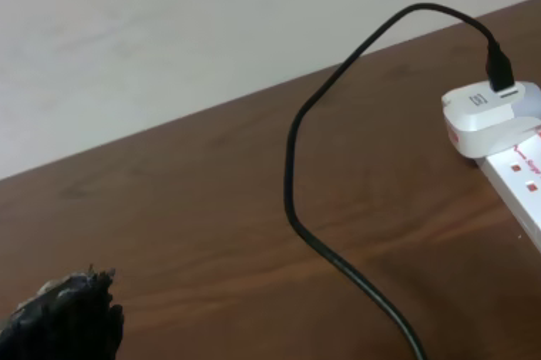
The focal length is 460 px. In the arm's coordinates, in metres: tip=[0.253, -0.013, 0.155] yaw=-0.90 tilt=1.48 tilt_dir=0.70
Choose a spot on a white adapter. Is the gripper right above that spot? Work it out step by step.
White adapter: pixel (483, 114)
Where the gripper would land: below the picture
Offset right in the picture ≈ 0.083 m
Offset up in the picture ≈ 0.224 m
Picture right, in the arm's axes = (cos(yaw), sin(yaw)) = (cos(-0.90), sin(-0.90)) = (0.622, -0.783)
Picture up, in the arm's axes = (-sin(yaw), cos(yaw)) = (0.783, 0.622)
Move = offset right * picture right + offset up * picture up = 0.083 * (0.622, -0.783) + 0.224 * (0.783, 0.622) = (0.227, 0.074) m
New position = tip + move = (0.253, -0.013) + (0.227, 0.074) = (0.480, 0.061) m
Distance to move = sqrt(0.227^2 + 0.074^2) = 0.239 m
Lined up (within 0.02 m)? 0.239 >= 0.02, so no
